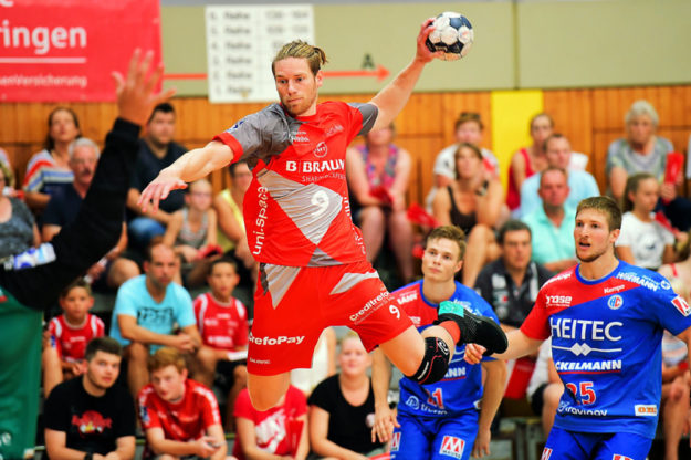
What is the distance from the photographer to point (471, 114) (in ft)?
66.4

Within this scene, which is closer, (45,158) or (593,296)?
(593,296)

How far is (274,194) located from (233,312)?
7170 millimetres

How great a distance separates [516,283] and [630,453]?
620 cm

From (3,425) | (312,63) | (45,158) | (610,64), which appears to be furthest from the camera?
(610,64)

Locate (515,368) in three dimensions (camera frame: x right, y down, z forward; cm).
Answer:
(159, 130, 1658)

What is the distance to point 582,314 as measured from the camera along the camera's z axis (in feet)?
36.3

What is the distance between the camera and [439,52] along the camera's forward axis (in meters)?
10.7

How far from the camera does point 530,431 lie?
1597 cm

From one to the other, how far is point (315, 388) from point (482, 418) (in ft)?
11.0

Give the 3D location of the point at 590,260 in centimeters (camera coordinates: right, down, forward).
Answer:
(153, 19, 1104)

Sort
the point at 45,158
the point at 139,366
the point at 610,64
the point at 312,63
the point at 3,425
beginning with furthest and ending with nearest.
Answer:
1. the point at 610,64
2. the point at 45,158
3. the point at 139,366
4. the point at 312,63
5. the point at 3,425

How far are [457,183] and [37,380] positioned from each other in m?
11.7

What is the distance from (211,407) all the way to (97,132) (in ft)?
24.5

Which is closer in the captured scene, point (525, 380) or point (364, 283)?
point (364, 283)

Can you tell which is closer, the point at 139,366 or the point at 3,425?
the point at 3,425

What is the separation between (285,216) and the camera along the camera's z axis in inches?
387

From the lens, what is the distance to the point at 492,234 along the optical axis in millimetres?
18281

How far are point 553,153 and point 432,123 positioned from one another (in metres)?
3.49

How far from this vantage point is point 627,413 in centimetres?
1068

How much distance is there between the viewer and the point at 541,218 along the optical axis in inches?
729

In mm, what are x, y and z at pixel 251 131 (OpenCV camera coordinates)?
(-489, -515, 9242)

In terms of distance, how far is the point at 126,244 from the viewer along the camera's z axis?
1828 centimetres
